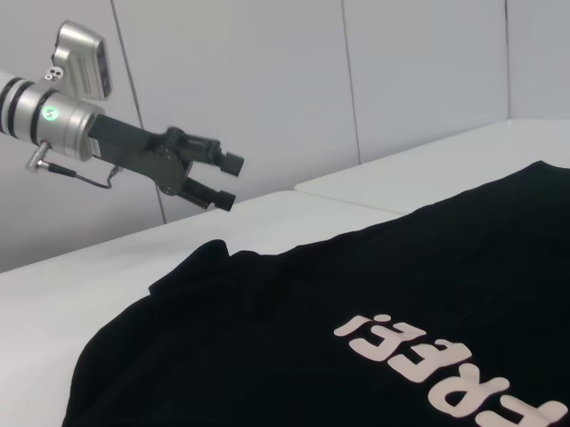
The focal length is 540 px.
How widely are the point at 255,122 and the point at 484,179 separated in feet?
1.29

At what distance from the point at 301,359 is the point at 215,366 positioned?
6.5 cm

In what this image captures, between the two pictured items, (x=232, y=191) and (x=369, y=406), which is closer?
(x=369, y=406)

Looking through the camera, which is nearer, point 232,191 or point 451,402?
point 451,402

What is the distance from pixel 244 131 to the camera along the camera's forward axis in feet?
3.08

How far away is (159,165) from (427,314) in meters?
0.33

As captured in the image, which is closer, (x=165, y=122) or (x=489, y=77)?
(x=165, y=122)

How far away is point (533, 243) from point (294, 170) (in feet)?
1.73

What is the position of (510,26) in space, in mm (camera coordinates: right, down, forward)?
(465, -399, 1149)

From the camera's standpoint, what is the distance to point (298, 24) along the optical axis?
94.5 cm

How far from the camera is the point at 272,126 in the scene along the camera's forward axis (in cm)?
96.2

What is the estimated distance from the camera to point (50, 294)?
62.4 cm

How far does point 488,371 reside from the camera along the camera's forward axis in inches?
13.76

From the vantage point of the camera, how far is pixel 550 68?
1.10 m

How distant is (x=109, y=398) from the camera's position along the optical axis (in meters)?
0.38

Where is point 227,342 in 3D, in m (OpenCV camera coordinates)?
(-0.051, 0.103, 0.437)

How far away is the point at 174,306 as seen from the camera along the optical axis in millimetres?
488

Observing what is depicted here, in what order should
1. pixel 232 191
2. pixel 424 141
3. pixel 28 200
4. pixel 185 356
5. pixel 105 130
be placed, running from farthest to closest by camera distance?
pixel 424 141 → pixel 232 191 → pixel 28 200 → pixel 105 130 → pixel 185 356

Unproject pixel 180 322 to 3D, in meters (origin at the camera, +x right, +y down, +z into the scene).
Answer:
(-0.096, 0.094, 0.475)

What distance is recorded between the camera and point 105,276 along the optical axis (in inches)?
25.68

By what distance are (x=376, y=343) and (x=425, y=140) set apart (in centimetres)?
79.4

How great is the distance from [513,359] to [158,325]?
28.7cm

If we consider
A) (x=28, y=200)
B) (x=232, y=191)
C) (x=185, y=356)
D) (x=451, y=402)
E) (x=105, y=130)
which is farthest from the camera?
(x=232, y=191)
